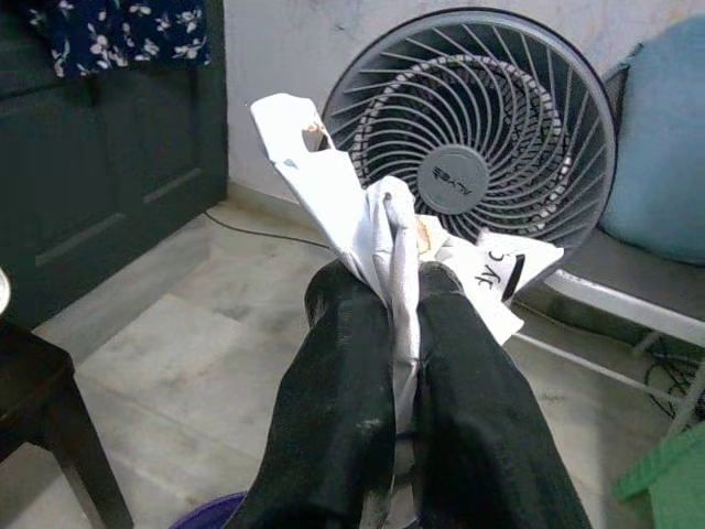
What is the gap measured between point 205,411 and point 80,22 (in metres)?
0.761

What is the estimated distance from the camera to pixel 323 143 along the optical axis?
0.095 meters

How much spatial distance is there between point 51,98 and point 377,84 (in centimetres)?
79.0

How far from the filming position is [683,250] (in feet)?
2.803

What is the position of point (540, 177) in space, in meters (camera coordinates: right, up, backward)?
(0.155, 0.069, -0.370)

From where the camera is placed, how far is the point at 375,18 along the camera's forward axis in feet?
3.499

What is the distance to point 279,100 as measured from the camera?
0.317 ft

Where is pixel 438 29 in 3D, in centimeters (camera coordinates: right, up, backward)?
(6.7, 18.0, -34.7)

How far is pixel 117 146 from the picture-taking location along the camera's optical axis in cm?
103.7

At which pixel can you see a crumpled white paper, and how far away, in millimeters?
(332,187), 84 millimeters

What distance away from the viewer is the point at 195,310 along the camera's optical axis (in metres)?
1.106

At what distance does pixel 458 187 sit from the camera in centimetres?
38.2

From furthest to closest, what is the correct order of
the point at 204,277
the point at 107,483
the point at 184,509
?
the point at 204,277, the point at 184,509, the point at 107,483

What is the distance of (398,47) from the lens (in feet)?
1.175

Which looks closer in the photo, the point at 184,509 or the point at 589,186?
the point at 589,186

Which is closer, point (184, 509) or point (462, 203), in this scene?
point (462, 203)

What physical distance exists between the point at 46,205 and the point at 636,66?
1.206 m

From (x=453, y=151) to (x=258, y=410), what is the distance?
72.7 centimetres
